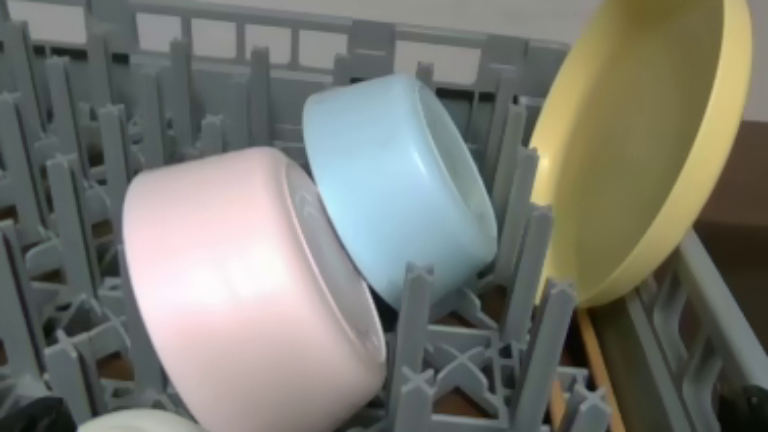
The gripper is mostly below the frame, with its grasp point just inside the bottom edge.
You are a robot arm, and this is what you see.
Operator: Is the pale yellow plate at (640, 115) leftwards compared to the claw? Write 1 for yes and 0 for no.
Robot: 0
Operator: would 10 centimeters of forward travel leave the gripper short of the light-blue bowl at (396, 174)
Write 1 for yes and 0 for no.
Robot: 1
Operator: From the fingertips, how far forward (along the gripper axis) is the pale yellow plate, in centimetres? Number only.
Robot: 24.5
Operator: Verify: TCP axis passes within 5 centimeters of the light-blue bowl. Write 1 for yes and 0 for no.
Robot: 1
